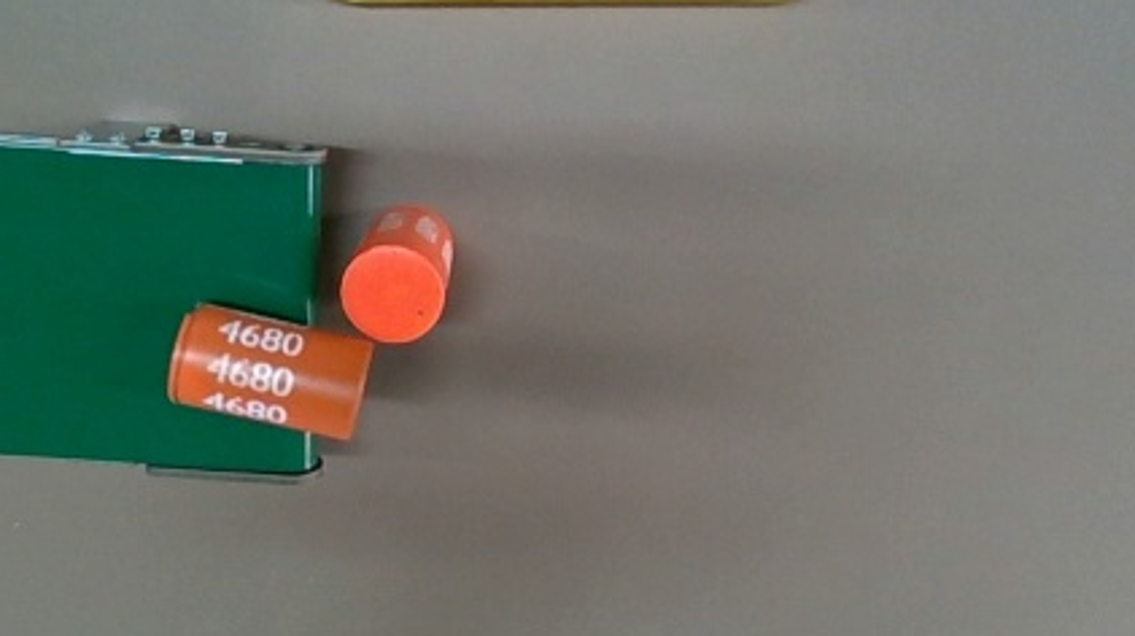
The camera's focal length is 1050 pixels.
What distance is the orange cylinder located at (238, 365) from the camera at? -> 17.9 inches
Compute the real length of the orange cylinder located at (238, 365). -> 3.3 inches
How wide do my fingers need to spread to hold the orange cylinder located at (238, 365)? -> 1.7 inches
